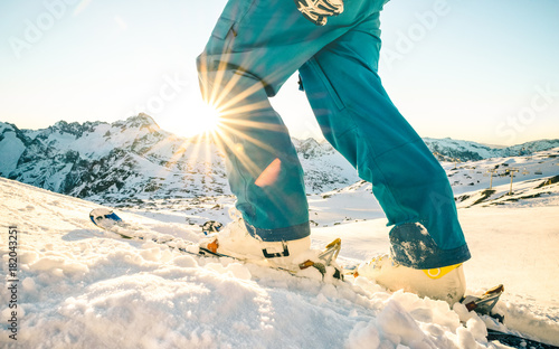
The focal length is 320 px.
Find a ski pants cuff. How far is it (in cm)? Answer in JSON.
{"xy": [422, 248], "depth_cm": 78.5}
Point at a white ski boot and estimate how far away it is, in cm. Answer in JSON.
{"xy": [417, 279], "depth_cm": 82.8}
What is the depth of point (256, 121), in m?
0.87
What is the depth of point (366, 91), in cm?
83.8
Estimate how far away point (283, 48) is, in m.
0.83
